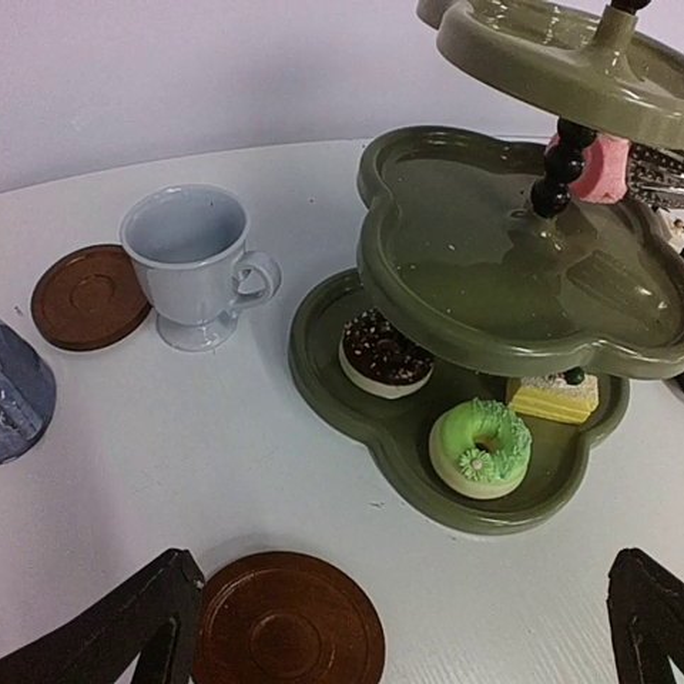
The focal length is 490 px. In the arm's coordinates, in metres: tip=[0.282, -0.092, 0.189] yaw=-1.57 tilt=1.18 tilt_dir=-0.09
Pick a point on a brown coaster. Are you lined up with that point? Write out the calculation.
Brown coaster: at (291, 624)
Going straight down, the gripper lands at: (331, 646)
Error right in the image ~ -0.022 m
Error up in the image ~ 0.010 m
Image right, in the arm's axes = (cos(yaw), sin(yaw)) = (cos(-1.57), sin(-1.57)) = (0.001, -1.000)
Image up, in the arm's axes = (-sin(yaw), cos(yaw)) = (1.000, 0.001)
Move = error right * image right + error up * image up = -0.022 * (0.001, -1.000) + 0.010 * (1.000, 0.001) = (0.010, 0.022) m
Target = tip + move = (0.282, -0.092) + (0.010, 0.022) = (0.292, -0.070) m
Distance to move = sqrt(0.010**2 + 0.022**2) = 0.024 m
Lined up (within 0.02 m)? 0.024 >= 0.02, so no
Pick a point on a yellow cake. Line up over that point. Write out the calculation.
Yellow cake: at (552, 396)
Going straight down, the gripper lands at: (331, 646)
Error right in the image ~ 0.144 m
Error up in the image ~ 0.169 m
Image right, in the arm's axes = (cos(yaw), sin(yaw)) = (cos(-1.57), sin(-1.57)) = (0.001, -1.000)
Image up, in the arm's axes = (-sin(yaw), cos(yaw)) = (1.000, 0.001)
Move = error right * image right + error up * image up = 0.144 * (0.001, -1.000) + 0.169 * (1.000, 0.001) = (0.169, -0.144) m
Target = tip + move = (0.282, -0.092) + (0.169, -0.144) = (0.451, -0.236) m
Distance to move = sqrt(0.169**2 + (-0.144)**2) = 0.222 m
Lined up already (within 0.02 m)? 0.222 >= 0.02, so no
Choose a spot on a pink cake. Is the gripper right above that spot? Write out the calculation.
Pink cake: at (599, 170)
Going straight down, the gripper lands at: (331, 646)
Error right in the image ~ 0.129 m
Error up in the image ~ 0.242 m
Image right, in the arm's axes = (cos(yaw), sin(yaw)) = (cos(-1.57), sin(-1.57)) = (0.001, -1.000)
Image up, in the arm's axes = (-sin(yaw), cos(yaw)) = (1.000, 0.001)
Move = error right * image right + error up * image up = 0.129 * (0.001, -1.000) + 0.242 * (1.000, 0.001) = (0.242, -0.129) m
Target = tip + move = (0.282, -0.092) + (0.242, -0.129) = (0.524, -0.221) m
Distance to move = sqrt(0.242**2 + (-0.129)**2) = 0.274 m
Lined up (within 0.02 m)? 0.274 >= 0.02, so no
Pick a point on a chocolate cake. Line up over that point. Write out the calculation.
Chocolate cake: at (385, 352)
Going straight down, the gripper lands at: (331, 646)
Error right in the image ~ 0.021 m
Error up in the image ~ 0.191 m
Image right, in the arm's axes = (cos(yaw), sin(yaw)) = (cos(-1.57), sin(-1.57)) = (0.001, -1.000)
Image up, in the arm's axes = (-sin(yaw), cos(yaw)) = (1.000, 0.001)
Move = error right * image right + error up * image up = 0.021 * (0.001, -1.000) + 0.191 * (1.000, 0.001) = (0.191, -0.021) m
Target = tip + move = (0.282, -0.092) + (0.191, -0.021) = (0.473, -0.113) m
Distance to move = sqrt(0.191**2 + (-0.021)**2) = 0.192 m
Lined up already (within 0.02 m)? 0.192 >= 0.02, so no
